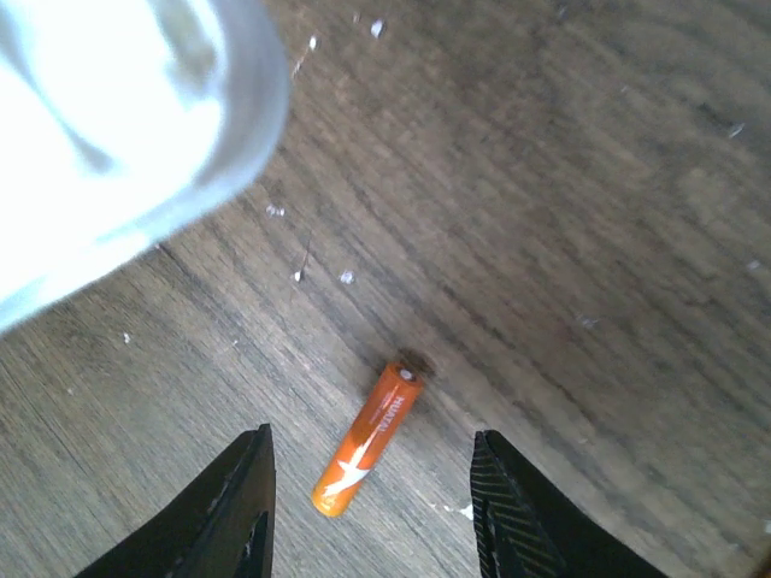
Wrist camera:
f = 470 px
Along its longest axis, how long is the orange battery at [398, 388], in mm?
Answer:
45 millimeters
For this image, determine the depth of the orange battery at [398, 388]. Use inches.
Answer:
4.4 inches
